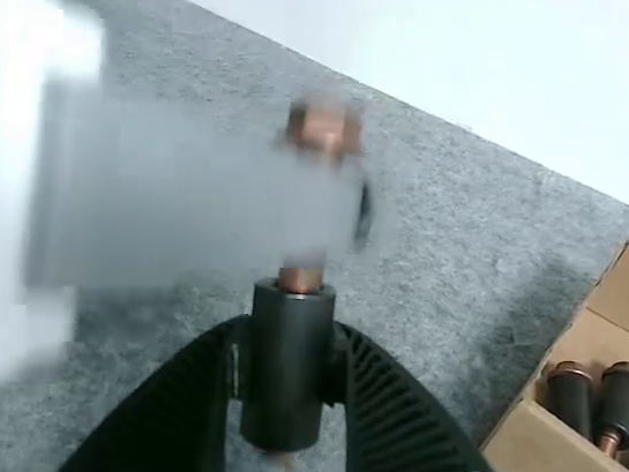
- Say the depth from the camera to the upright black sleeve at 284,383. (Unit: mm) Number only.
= 115
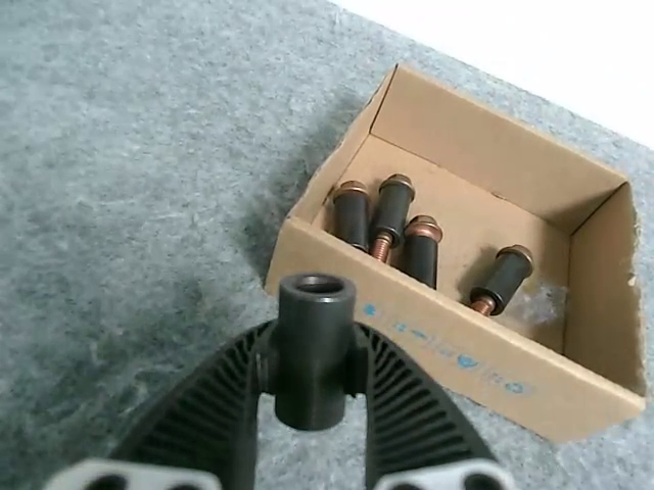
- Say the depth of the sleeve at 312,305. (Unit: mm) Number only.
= 105
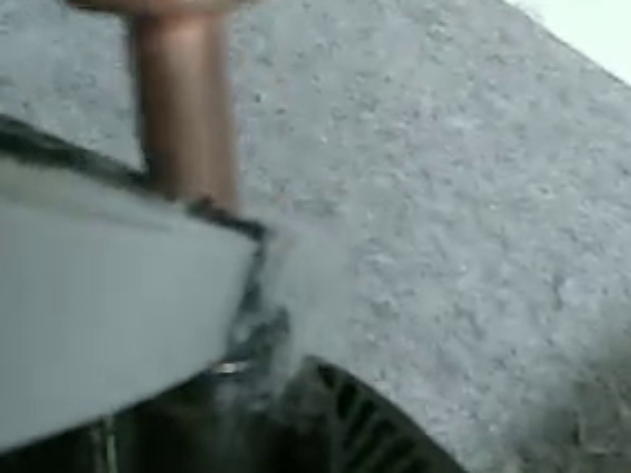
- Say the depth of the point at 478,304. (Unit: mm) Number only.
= 310
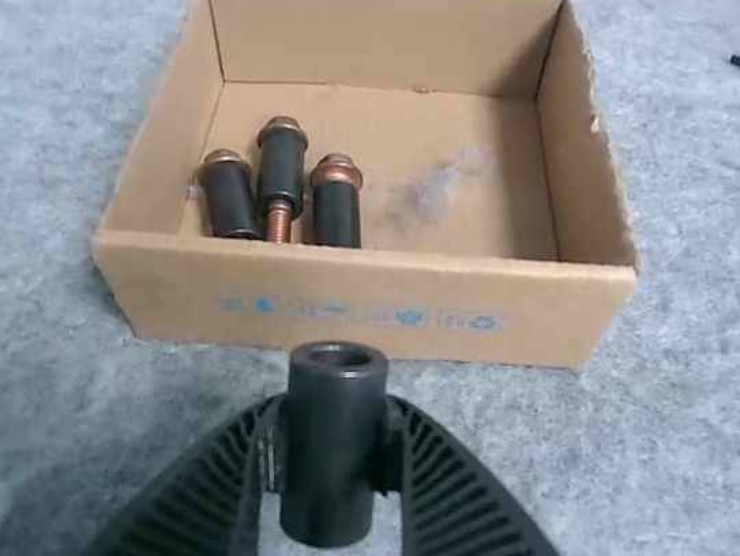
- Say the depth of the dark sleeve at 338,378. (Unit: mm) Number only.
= 112
